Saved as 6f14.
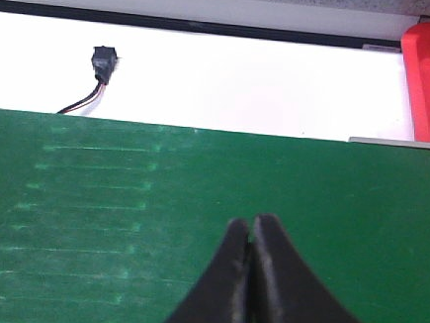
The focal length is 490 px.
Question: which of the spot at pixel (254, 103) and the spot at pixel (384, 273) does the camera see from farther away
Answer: The spot at pixel (254, 103)

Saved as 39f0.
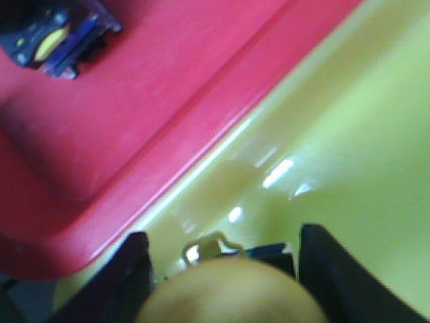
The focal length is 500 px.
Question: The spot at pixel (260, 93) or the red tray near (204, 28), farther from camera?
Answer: The red tray near (204, 28)

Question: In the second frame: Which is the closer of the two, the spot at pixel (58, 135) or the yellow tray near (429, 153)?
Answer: The yellow tray near (429, 153)

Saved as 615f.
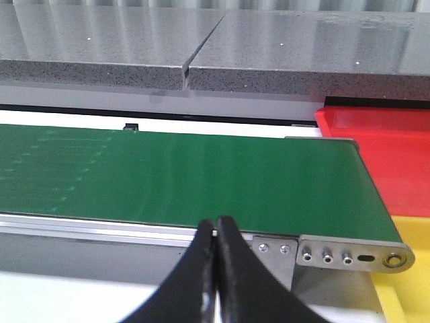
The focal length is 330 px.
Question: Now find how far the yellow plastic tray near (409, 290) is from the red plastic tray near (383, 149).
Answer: Approximately 0.245 meters

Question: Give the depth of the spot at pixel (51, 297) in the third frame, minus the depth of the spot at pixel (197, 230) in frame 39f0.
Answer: 0.098 meters

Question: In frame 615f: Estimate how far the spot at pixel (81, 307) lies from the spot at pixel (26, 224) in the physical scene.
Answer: Approximately 0.082 meters

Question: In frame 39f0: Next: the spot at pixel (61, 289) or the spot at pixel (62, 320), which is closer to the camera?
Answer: The spot at pixel (62, 320)

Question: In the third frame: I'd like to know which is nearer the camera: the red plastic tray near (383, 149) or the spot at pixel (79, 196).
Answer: The spot at pixel (79, 196)

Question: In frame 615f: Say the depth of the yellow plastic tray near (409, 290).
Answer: Approximately 0.289 meters

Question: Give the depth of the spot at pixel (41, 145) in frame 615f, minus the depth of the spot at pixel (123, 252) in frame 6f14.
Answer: 0.059 meters

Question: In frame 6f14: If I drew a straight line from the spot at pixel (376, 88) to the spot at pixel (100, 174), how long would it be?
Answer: Approximately 0.272 meters

